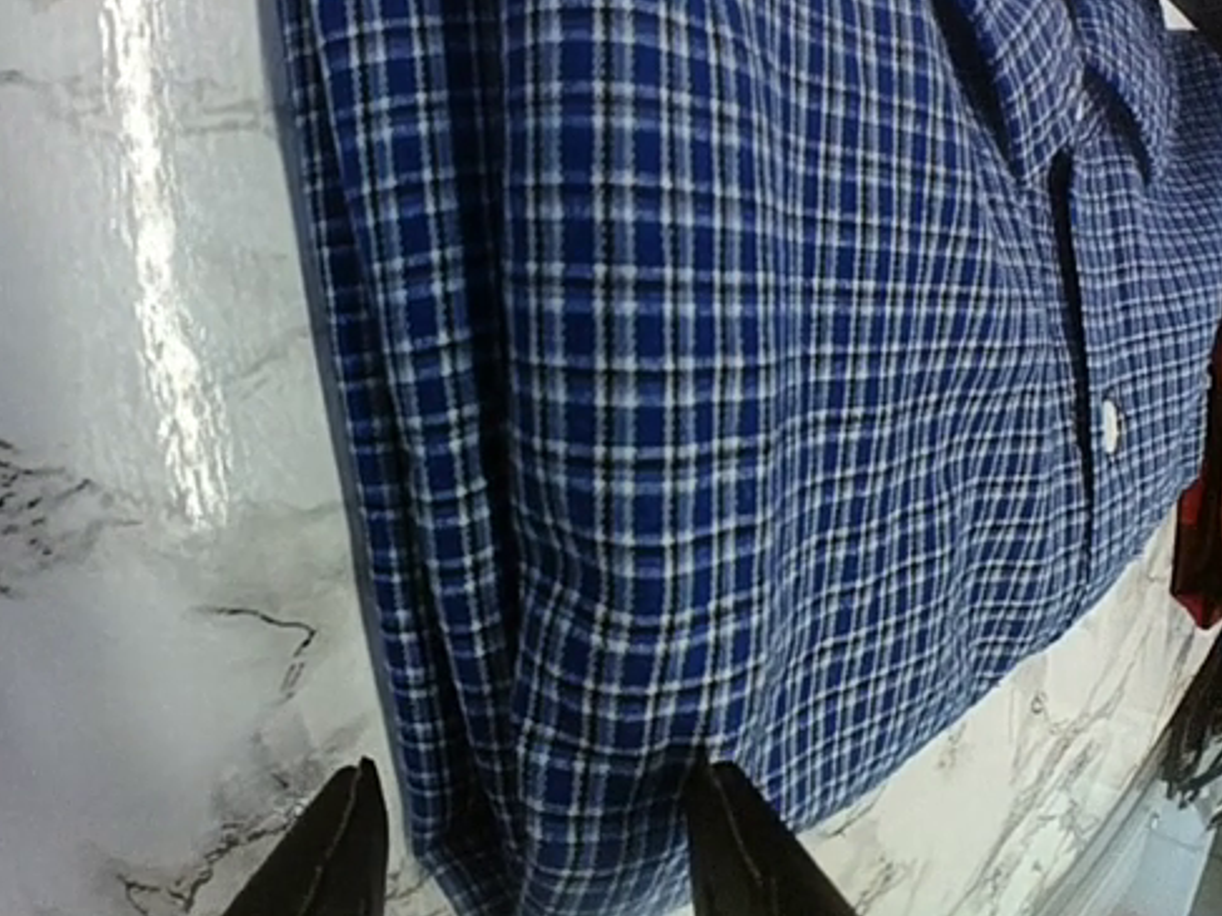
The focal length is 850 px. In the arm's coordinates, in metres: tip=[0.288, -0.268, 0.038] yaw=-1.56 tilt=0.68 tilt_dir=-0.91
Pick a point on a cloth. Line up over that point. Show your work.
Cloth: at (1213, 510)
Where the gripper would land: (538, 806)
Gap right in the picture ≈ 0.378 m
Gap up in the picture ≈ -0.029 m (measured in the arm's xy plane; from this camera angle, the point appears above the landing spot)
Picture right, in the arm's axes = (cos(yaw), sin(yaw)) = (cos(-1.56), sin(-1.56)) = (0.011, -1.000)
Picture up, in the arm's axes = (-sin(yaw), cos(yaw)) = (1.000, 0.011)
Move = gap right · picture right + gap up · picture up = 0.378 · (0.011, -1.000) + (-0.029) · (1.000, 0.011) = (-0.025, -0.378) m
New position = tip + move = (0.288, -0.268) + (-0.025, -0.378) = (0.263, -0.646) m
Distance to move = √((-0.025)² + (-0.378)²) = 0.379 m
Lined up before moving (within 0.02 m)? 0.379 ≥ 0.02, so no
